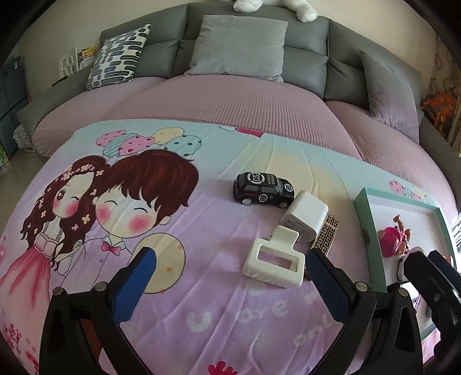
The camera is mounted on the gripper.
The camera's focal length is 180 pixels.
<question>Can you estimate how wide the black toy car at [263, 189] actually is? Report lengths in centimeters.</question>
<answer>3.5 cm</answer>
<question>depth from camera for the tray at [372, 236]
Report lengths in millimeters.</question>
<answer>156 mm</answer>
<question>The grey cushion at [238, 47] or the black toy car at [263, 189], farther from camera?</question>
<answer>the grey cushion</answer>
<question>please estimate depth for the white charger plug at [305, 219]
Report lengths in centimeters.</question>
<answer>16.6 cm</answer>
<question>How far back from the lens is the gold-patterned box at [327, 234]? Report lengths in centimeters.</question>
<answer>16.8 cm</answer>
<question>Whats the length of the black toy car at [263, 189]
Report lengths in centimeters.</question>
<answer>7.3 cm</answer>
